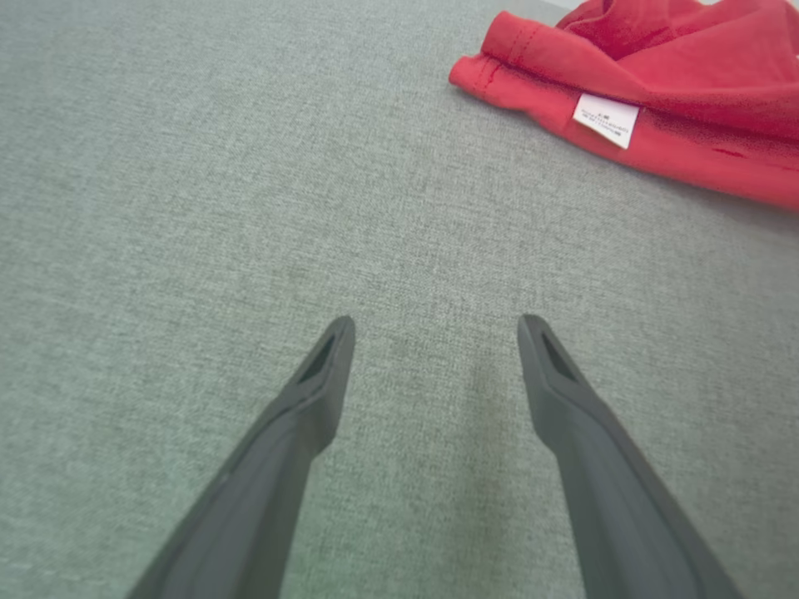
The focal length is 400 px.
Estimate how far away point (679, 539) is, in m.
0.06
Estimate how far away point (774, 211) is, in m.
0.19
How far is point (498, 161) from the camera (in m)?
0.17
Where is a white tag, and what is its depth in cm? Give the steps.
Pixel: (607, 115)
Opposite edges: (574, 110), (632, 128)
Span in the image = √((632 − 574)² + (128 − 110)²) = 61 px
Real span ≈ 2.7 cm
Depth = focal length × real span ÷ span in the image = 400 × 2.7 ÷ 61 = 17.7 cm
